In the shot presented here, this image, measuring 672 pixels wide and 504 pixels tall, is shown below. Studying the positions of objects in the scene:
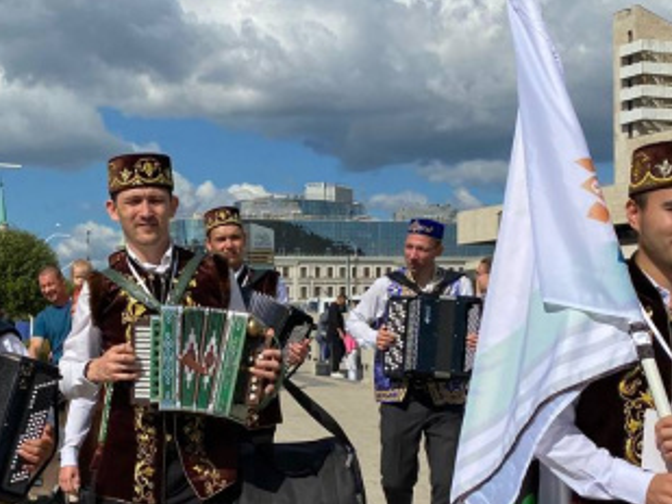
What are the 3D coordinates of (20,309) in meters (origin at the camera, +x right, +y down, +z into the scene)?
(-14.45, 2.59, 47.63)

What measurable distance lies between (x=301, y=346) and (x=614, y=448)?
7.11 ft

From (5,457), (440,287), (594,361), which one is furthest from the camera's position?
(440,287)

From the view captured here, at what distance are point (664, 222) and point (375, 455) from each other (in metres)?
11.5

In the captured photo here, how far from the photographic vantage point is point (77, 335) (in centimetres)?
412

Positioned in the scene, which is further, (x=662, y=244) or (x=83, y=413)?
(x=83, y=413)

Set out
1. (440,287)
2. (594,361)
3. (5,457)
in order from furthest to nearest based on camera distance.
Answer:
(440,287), (5,457), (594,361)

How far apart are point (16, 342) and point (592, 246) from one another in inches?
89.4

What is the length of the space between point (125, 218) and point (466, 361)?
339 centimetres

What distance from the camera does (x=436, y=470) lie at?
721 cm

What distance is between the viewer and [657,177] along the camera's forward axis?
3.24 m

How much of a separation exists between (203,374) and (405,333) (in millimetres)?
3252

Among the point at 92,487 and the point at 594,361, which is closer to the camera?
the point at 594,361

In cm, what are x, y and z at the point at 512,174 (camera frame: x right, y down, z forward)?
(54, -23, 345)

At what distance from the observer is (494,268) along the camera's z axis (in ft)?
11.0

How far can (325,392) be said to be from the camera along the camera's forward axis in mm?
26272

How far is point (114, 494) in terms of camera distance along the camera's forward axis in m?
3.91

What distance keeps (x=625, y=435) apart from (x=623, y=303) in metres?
0.40

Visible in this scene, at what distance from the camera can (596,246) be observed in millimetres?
3063

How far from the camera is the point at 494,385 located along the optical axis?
10.8ft

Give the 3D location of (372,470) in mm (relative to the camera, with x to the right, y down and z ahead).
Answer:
(442, 2626, 12770)

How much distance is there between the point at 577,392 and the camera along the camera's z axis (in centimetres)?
308
